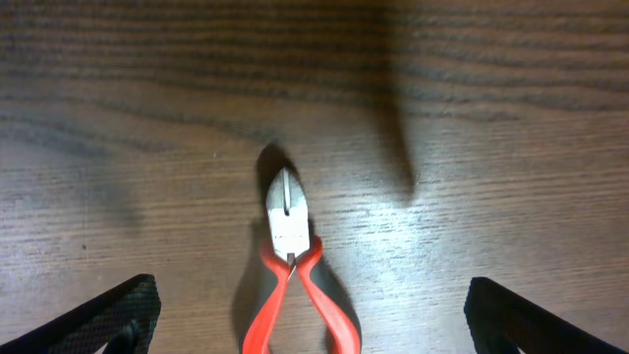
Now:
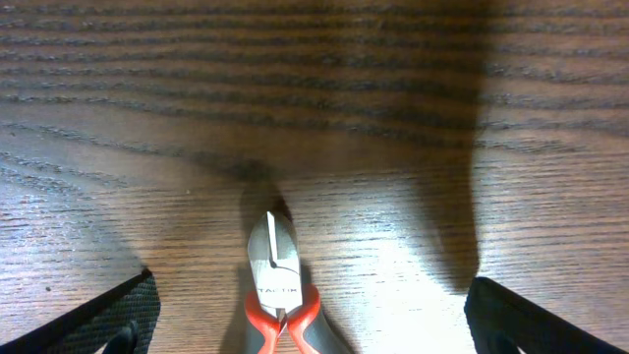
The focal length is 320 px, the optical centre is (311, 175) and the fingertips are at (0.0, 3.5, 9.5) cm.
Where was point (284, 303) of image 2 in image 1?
[294, 247]
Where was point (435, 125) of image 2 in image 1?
[414, 98]
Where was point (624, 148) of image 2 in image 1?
[553, 117]
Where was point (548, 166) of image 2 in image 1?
[499, 132]
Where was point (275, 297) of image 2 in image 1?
[287, 241]
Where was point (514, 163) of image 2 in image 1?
[474, 130]
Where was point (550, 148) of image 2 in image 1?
[500, 118]
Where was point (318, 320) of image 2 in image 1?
[321, 265]
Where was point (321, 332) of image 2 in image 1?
[324, 277]
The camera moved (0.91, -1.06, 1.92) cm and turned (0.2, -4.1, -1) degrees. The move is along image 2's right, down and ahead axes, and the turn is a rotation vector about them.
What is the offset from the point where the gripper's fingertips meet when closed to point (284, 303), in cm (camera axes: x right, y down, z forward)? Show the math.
Same point in image 1: (294, 247)
Lens distortion: small
With the camera's turn undone = (294, 247) rotated by (-0.2, 4.1, 1) degrees = (316, 248)
Disparity in y = 248 - 303 = -55 px
Pixels from centre = 248 - 175 = 73 px
Depth = (focal length · move down - pixels from centre · move ahead) / disparity = (320 · (-1.06) - 73 · 1.92) / (-55) = (-339.2 - 140.16) / (-55) = -479.36 / (-55) = 8.7 cm
Right of the camera = (x - centre x) · depth / focal length = (284 - 311) · 8.7 / 320 = -0.7 cm
Down from the camera = (y - centre y) · depth / focal length = (303 - 175) · 8.7 / 320 = 3.5 cm
Offset = (right, down, depth) - fingertips = (-0.7, 3.5, 8.7) - (0.0, 3.5, 9.5) = (-0.7, 0.0, -0.8) cm
Between the fingers? yes
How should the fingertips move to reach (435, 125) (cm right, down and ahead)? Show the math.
Same point in image 1: (414, 98)
Lens distortion: small
With the camera's turn undone = (414, 98) rotated by (-0.2, 4.1, 1) degrees = (441, 99)
Disparity in y = 99 - 125 = -26 px
Pixels from centre = 99 - 175 = -76 px
Depth = (focal length · move down - pixels from centre · move ahead) / disparity = (320 · (-1.06) - (-76) · 1.92) / (-26) = (-339.2 - (-145.92)) / (-26) = -193.28 / (-26) = 7.4 cm
Right of the camera = (x - centre x) · depth / focal length = (435 - 311) · 7.4 / 320 = 2.9 cm
Down from the camera = (y - centre y) · depth / focal length = (125 - 175) · 7.4 / 320 = -1.2 cm
Offset = (right, down, depth) - fingertips = (2.9, -1.2, 7.4) - (0.0, 3.5, 9.5) = (2.9, -4.7, -2.1) cm
Between the fingers? no
